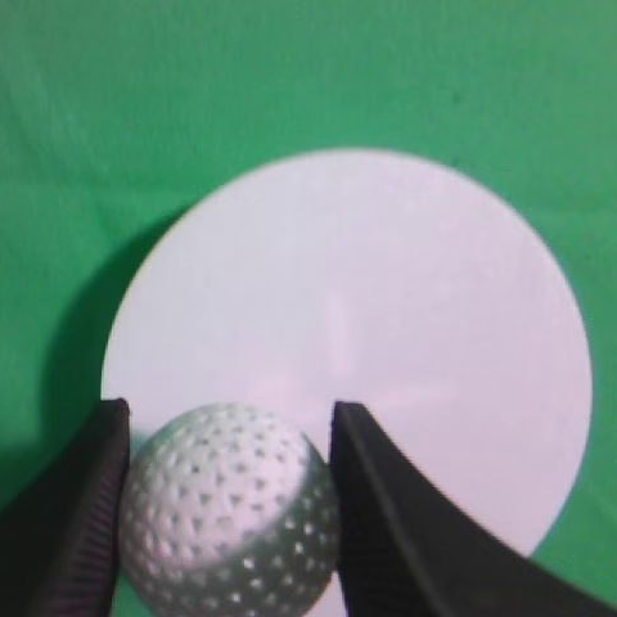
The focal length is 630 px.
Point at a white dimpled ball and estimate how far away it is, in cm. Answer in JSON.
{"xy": [232, 508], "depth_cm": 9.5}
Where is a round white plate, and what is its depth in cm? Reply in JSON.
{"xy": [391, 309], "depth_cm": 15.7}
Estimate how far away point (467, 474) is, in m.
0.160
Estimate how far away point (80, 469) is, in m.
0.090
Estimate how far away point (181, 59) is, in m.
0.168
